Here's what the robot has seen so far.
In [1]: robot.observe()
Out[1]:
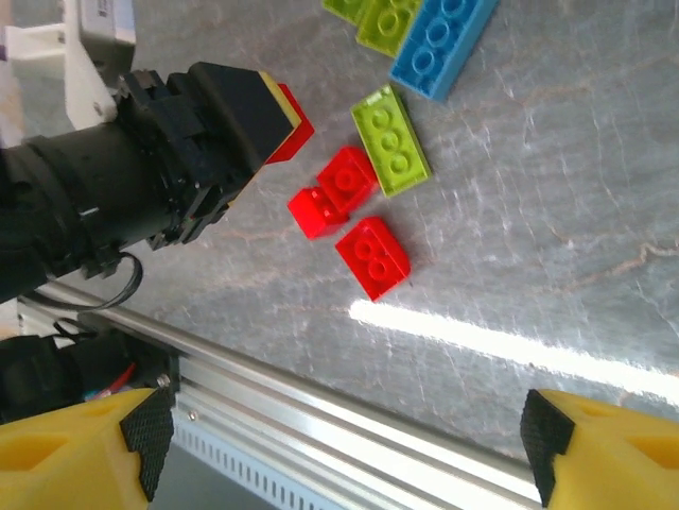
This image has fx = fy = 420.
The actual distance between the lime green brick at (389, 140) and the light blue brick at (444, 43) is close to 6.4cm.
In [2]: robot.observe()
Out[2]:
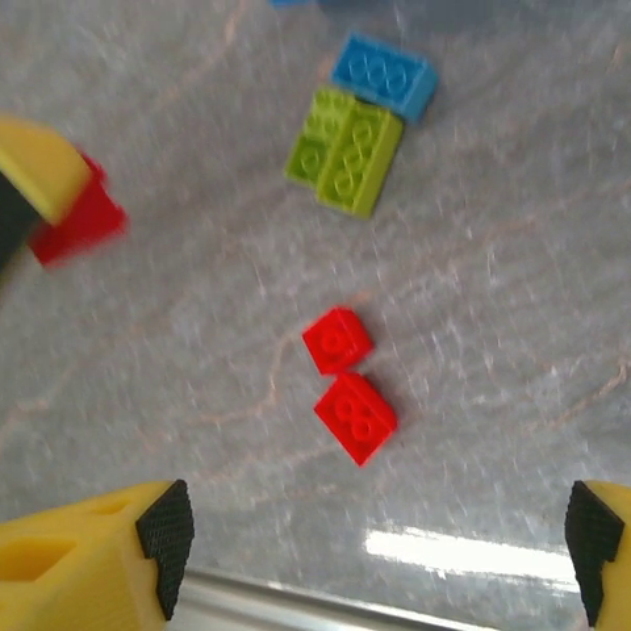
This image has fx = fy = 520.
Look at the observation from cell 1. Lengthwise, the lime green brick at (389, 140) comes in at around 6.4cm.
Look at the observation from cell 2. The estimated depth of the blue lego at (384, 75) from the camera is 31.1cm.
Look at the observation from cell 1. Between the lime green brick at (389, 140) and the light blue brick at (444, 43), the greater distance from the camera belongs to the lime green brick.
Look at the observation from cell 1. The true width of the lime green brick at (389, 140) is 3.4cm.
